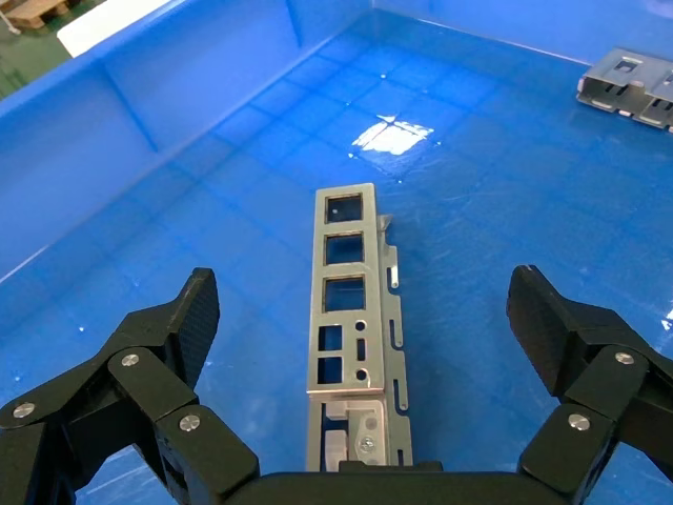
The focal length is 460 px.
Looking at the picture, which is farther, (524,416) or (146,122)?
(146,122)

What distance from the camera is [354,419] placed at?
0.148m

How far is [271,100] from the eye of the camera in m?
0.289

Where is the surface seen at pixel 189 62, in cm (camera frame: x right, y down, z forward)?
(-8.3, -10.7, 25.8)

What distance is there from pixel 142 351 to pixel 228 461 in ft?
0.140

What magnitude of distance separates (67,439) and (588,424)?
102 mm

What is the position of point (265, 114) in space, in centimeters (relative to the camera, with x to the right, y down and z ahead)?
(-4.4, -8.5, 28.1)

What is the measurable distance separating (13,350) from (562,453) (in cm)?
23.3

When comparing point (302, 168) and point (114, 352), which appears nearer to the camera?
point (114, 352)

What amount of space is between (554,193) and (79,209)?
245 mm

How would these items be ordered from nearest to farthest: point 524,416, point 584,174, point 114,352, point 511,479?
point 511,479 → point 114,352 → point 524,416 → point 584,174

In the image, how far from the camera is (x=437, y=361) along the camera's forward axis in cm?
17.6

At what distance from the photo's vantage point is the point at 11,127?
21.1cm

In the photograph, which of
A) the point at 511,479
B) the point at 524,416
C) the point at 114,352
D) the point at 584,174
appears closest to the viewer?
the point at 511,479

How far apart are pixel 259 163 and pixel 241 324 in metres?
0.099

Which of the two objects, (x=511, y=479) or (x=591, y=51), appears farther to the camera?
(x=591, y=51)

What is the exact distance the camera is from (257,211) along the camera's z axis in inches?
9.28

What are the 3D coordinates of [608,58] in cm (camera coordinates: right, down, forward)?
(14.1, -10.1, 23.8)

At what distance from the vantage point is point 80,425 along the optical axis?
95 millimetres

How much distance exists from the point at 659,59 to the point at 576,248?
11.9 cm

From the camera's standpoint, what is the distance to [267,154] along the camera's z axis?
260 mm

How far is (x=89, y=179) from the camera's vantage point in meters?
0.247

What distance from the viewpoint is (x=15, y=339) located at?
8.47 inches
